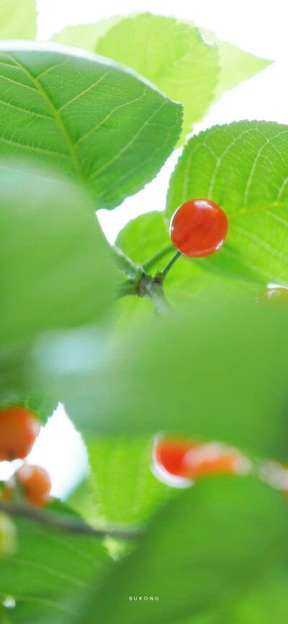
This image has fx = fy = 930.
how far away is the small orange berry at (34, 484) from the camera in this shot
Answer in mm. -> 229
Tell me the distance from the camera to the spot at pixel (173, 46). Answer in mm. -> 285
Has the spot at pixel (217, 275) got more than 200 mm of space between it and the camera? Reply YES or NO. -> YES
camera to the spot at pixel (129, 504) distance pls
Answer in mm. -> 267
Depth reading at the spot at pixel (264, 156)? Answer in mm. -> 251
